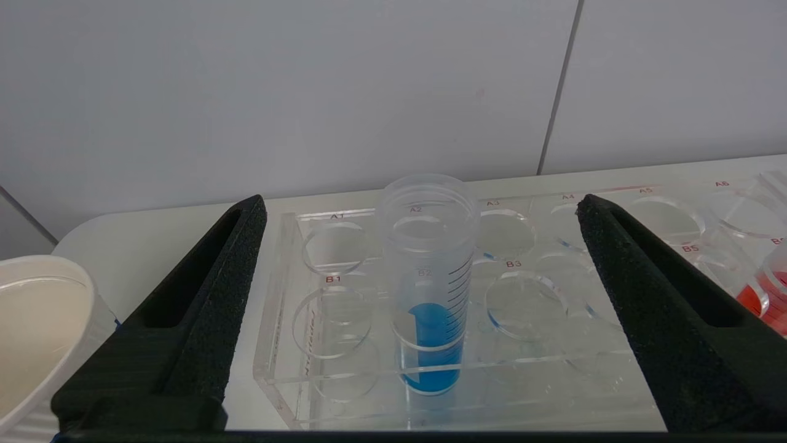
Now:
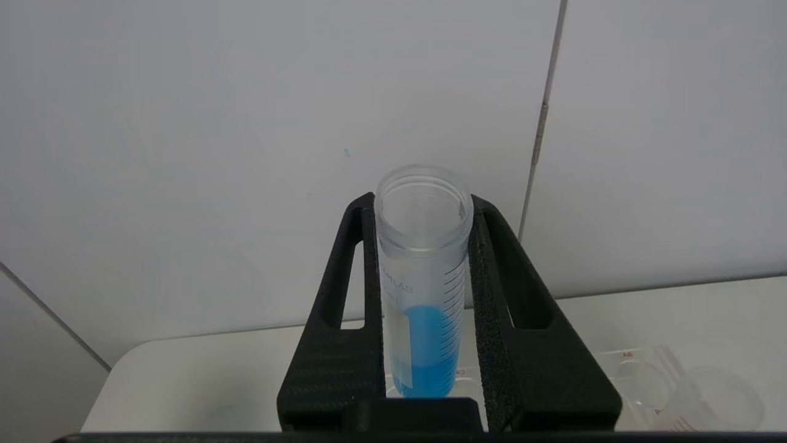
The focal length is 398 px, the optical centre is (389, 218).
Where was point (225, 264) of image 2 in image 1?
[181, 98]
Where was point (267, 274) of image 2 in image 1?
[237, 118]
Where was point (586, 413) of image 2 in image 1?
on the gripper
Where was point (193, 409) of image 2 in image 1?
[149, 284]
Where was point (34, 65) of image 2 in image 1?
out of view
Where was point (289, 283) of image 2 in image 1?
[266, 133]
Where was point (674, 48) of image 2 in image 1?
out of view
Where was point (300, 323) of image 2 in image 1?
[282, 198]
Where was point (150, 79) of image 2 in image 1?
out of view
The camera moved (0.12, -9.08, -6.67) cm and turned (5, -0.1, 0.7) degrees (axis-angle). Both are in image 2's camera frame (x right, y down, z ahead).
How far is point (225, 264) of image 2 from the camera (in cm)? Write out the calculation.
Match in image 1: (181, 98)
Lens distortion: small
With the camera's turn undone = (181, 98) rotated by (-5, 0.1, -0.7) degrees = (185, 138)
Parallax in y = 138 − 264 = -126 px
Pixels from centre = 138 − 218 = -80 px
Depth = (focal length × move down − pixels from centre × move ahead) ÷ parallax = (398 × (-9.08) − (-80) × (-6.67)) ÷ (-126) = (-3613.84 − 533.6) ÷ (-126) = -4147.44 ÷ (-126) = 32.9 cm
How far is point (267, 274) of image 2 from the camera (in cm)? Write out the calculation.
Match in image 1: (237, 118)
Lens distortion: small
With the camera's turn undone = (237, 118) rotated by (-5, 0.1, -0.7) degrees = (239, 156)
Parallax in y = 156 − 274 = -118 px
Pixels from centre = 156 − 218 = -62 px
Depth = (focal length × move down − pixels from centre × move ahead) ÷ parallax = (398 × (-9.08) − (-62) × (-6.67)) ÷ (-118) = (-3613.84 − 413.54) ÷ (-118) = -4027.38 ÷ (-118) = 34.1 cm
